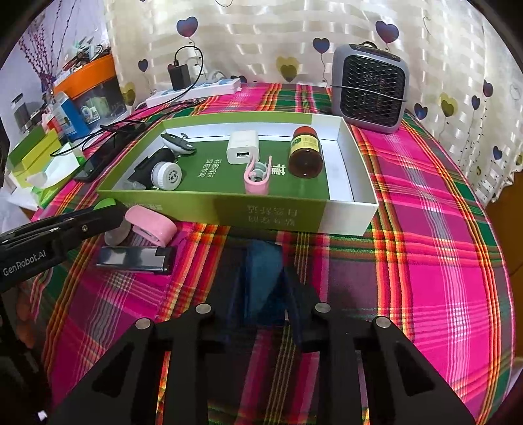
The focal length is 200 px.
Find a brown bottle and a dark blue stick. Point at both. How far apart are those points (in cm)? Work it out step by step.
Brown bottle: pixel (306, 152), depth ≈ 16.3 cm
Dark blue stick: pixel (261, 262), depth ≈ 11.8 cm
Gap across the image ≈ 9.1 cm
Depth gap = 16.3 - 11.8 = 4.5 cm
Straight-line distance = √(gap across the image² + depth gap²) = √(9.1² + 4.5²) = 10.2 cm
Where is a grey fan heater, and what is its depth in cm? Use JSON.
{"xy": [371, 88], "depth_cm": 20.3}
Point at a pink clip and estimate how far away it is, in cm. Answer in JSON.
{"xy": [257, 178], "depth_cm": 16.9}
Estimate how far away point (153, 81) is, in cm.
46.0
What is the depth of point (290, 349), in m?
0.097
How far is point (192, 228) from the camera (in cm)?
15.5
